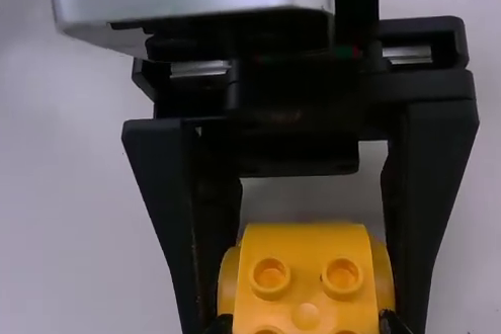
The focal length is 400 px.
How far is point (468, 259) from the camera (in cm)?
15.2
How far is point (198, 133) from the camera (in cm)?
11.3
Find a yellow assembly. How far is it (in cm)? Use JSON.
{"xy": [305, 288], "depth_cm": 9.0}
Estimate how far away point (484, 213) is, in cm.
16.4
